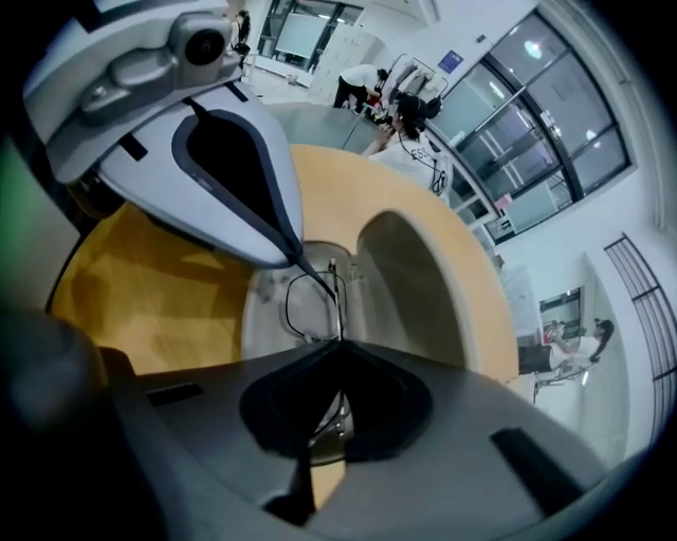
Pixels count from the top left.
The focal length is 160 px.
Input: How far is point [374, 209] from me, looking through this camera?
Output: 21.3 cm.
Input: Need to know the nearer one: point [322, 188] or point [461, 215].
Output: Point [322, 188].
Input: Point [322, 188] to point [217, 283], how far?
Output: 15.4 cm.
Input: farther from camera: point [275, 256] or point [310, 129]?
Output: Point [310, 129].
